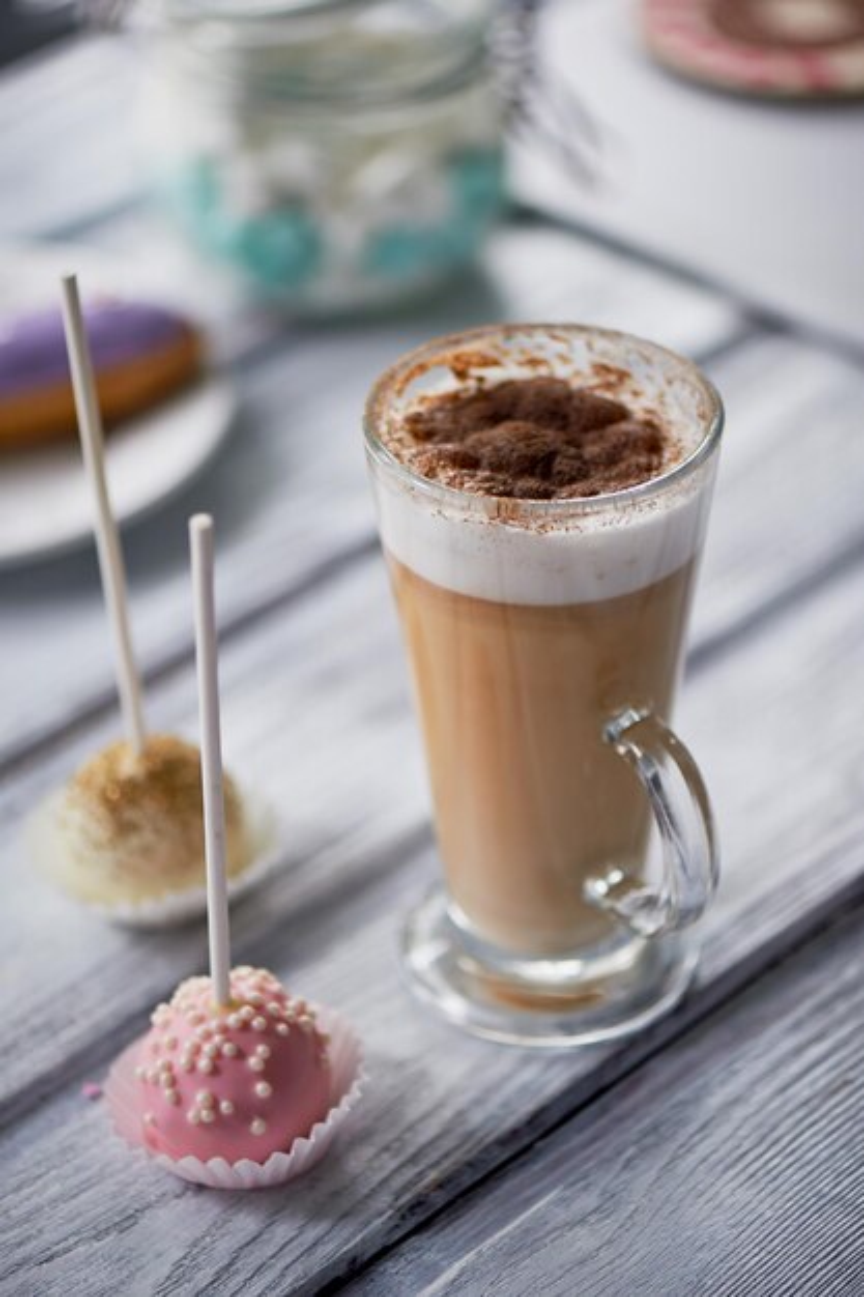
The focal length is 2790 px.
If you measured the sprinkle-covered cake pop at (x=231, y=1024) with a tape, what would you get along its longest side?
Best guess, 0.140 meters.
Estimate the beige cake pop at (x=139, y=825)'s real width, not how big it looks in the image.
Maybe 0.046 meters.
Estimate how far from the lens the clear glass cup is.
Its depth is about 0.606 meters.
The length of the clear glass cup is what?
Estimated 0.158 meters.
